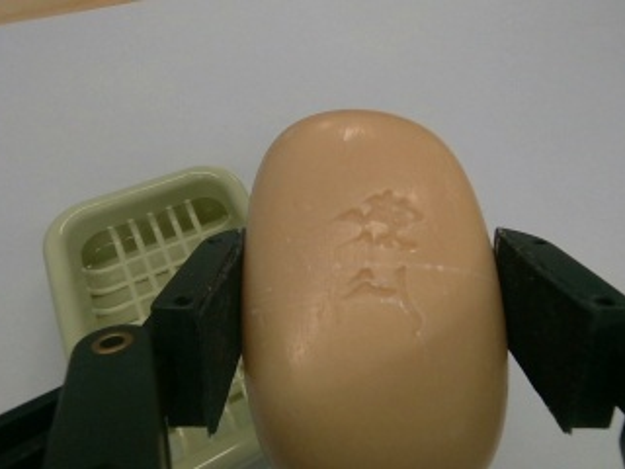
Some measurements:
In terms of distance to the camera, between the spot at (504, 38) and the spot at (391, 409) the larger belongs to the spot at (504, 38).
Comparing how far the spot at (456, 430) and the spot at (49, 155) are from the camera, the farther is the spot at (49, 155).
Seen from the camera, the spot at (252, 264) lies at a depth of 9 centimetres.
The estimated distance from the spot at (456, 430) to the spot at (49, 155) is 25 centimetres.
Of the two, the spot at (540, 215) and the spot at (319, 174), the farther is the spot at (540, 215).
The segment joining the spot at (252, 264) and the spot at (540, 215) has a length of 21 centimetres.
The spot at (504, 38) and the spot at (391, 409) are 34 centimetres apart.
